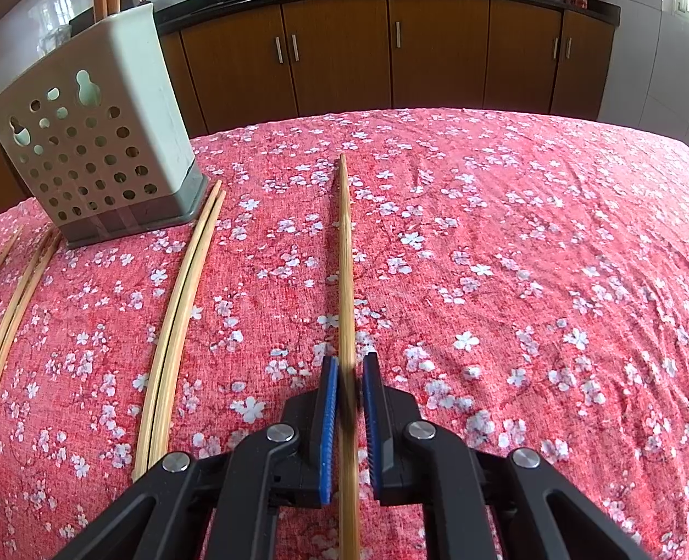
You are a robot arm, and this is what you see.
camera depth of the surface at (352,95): 1.215 metres.
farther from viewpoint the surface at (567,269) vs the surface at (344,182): The surface at (344,182).
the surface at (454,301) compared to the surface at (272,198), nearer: The surface at (454,301).
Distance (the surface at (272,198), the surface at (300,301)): 0.090 metres.
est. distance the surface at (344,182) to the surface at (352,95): 1.208 metres.
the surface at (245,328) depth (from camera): 0.151 metres.
